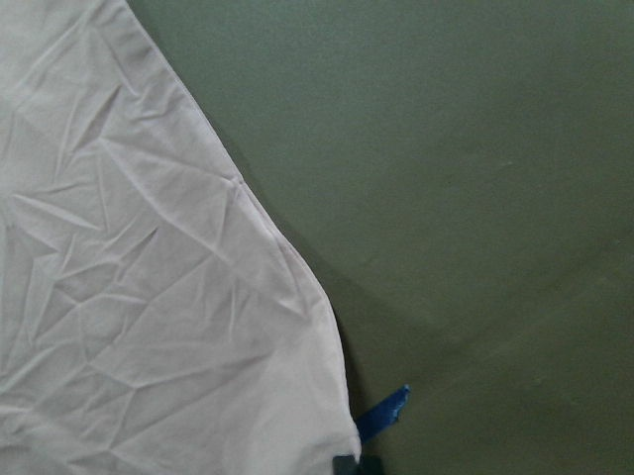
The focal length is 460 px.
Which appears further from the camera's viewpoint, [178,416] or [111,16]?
[111,16]

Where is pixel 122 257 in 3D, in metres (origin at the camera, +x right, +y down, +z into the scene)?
(-0.095, 0.011, 0.222)

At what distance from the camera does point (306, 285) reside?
20.6 centimetres

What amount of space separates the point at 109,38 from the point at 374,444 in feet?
0.769

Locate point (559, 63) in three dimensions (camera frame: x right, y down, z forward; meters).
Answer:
(0.103, -0.074, 0.195)

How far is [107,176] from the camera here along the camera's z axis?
0.227m

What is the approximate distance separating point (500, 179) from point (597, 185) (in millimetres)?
38

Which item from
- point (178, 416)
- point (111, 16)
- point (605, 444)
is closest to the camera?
point (605, 444)

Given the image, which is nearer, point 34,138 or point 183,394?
point 183,394

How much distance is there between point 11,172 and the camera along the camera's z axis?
23.6 centimetres

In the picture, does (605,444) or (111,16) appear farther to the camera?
(111,16)

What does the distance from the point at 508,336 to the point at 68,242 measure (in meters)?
0.210

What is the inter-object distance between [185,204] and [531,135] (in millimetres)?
158

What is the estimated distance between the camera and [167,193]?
22.1 centimetres

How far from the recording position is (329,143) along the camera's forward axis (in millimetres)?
210

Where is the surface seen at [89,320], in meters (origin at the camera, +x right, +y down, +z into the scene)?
(-0.111, 0.041, 0.222)

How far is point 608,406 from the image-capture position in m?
0.182

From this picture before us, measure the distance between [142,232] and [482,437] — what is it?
178 mm

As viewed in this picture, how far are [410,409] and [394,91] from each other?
13.9cm

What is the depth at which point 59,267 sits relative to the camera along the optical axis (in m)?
0.227

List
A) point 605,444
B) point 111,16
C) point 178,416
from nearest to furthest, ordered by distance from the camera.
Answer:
point 605,444, point 178,416, point 111,16

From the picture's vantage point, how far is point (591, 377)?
0.184 metres

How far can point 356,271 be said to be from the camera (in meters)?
0.203
